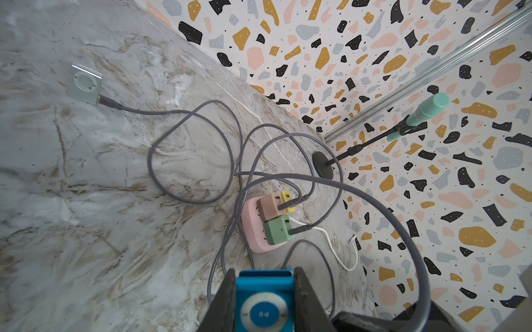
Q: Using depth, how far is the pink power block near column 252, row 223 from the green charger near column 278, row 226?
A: 4.6 cm
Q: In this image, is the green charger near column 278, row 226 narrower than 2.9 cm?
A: no
